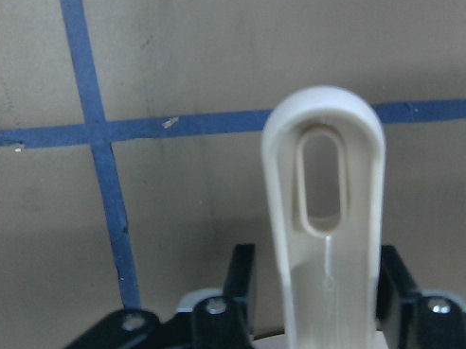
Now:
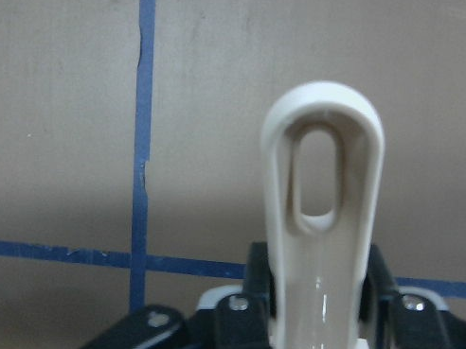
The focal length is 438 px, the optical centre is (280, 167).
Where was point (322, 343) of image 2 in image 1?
moved
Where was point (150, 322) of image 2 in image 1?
on the gripper
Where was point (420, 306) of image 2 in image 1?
on the gripper
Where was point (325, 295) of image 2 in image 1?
moved
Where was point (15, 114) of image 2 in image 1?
out of view
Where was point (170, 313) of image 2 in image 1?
on the gripper
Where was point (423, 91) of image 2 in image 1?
out of view
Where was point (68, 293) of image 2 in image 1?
out of view
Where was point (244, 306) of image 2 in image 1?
on the gripper
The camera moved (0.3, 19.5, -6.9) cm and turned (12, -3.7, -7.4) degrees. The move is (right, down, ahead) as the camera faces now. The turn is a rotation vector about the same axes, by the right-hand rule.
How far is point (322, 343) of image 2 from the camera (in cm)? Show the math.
Match in image 1: it moved, so can't triangulate
Estimated depth ≈ 15.7 cm
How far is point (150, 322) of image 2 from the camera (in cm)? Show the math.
Match in image 1: it moves with the camera, so can't triangulate
Estimated depth ≈ 9.9 cm
